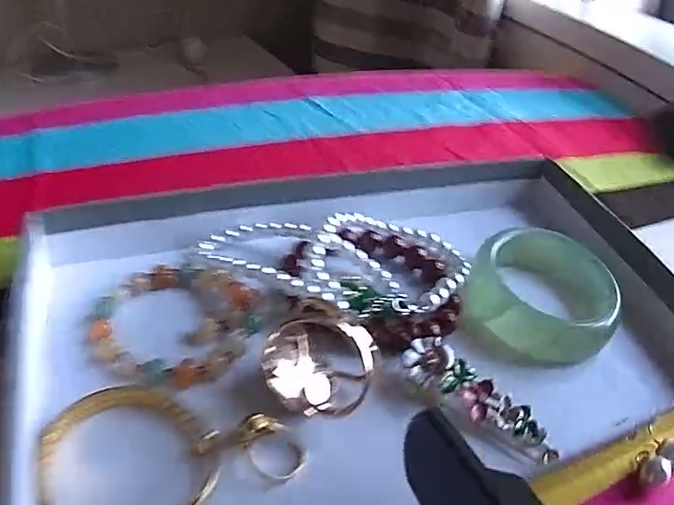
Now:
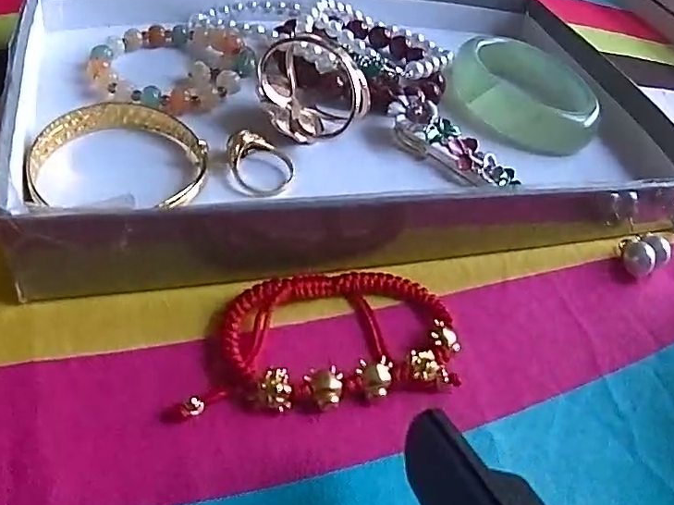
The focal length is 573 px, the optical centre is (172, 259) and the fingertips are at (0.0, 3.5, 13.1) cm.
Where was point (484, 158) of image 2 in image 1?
[499, 399]
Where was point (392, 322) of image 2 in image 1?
out of view
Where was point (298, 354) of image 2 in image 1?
out of view
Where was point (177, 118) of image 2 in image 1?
[184, 396]
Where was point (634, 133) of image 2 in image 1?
[656, 310]
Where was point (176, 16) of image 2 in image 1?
[181, 241]
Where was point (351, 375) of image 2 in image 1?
out of view
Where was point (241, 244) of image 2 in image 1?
out of view
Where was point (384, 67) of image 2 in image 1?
[396, 307]
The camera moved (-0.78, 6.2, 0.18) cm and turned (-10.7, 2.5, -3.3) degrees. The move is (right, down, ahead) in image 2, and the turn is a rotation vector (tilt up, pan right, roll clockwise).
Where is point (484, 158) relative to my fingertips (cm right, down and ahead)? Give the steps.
Same point in image 1: (499, 399)
Lens distortion: too large to triangulate
Depth by eye: about 19.2 cm
Right of the camera: about 11.8 cm
Down from the camera: about -3.8 cm
From the fingertips = (right, down, depth) - fingertips = (11.8, -3.8, 19.2) - (0.0, 3.5, 13.1) = (11.8, -7.3, 6.1) cm
Between the fingers? no
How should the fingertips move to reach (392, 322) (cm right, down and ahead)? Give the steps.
Same point in image 1: out of view, so can't triangulate
Depth by eye: about 15.4 cm
Right of the camera: about 6.3 cm
Down from the camera: about 1.8 cm
From the fingertips = (right, down, depth) - fingertips = (6.3, 1.8, 15.4) - (0.0, 3.5, 13.1) = (6.3, -1.7, 2.3) cm
Between the fingers? no
